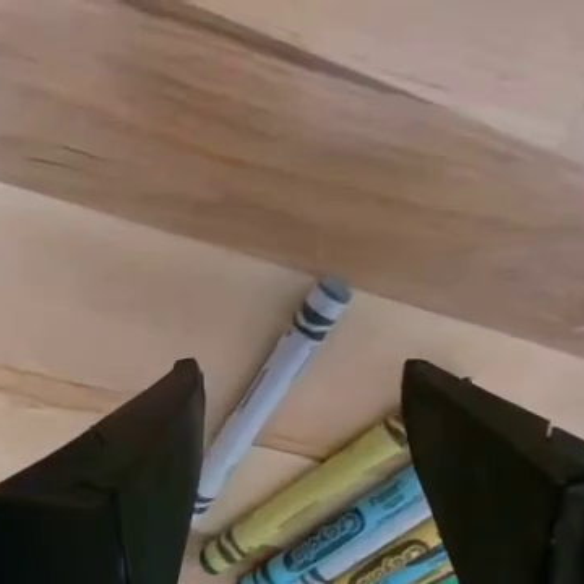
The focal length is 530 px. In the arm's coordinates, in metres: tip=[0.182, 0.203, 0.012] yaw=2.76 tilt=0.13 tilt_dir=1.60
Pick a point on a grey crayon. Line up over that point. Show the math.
Grey crayon: pixel (271, 386)
Going straight down, the gripper lands at: (300, 326)
Offset right in the image ≈ -0.007 m
Offset up in the image ≈ -0.018 m
Image right, in the arm's axes = (cos(yaw), sin(yaw)) = (cos(2.76), sin(2.76)) = (-0.928, 0.372)
Image up, in the arm's axes = (-sin(yaw), cos(yaw)) = (-0.372, -0.928)
Move = offset right * image right + offset up * image up = -0.007 * (-0.928, 0.372) + (-0.018) * (-0.372, -0.928) = (0.013, 0.014) m
Target = tip + move = (0.182, 0.203) + (0.013, 0.014) = (0.195, 0.217) m
Distance to move = sqrt(0.013^2 + 0.014^2) = 0.019 m
Lined up already (within 0.02 m)? 0.019 < 0.02, so yes
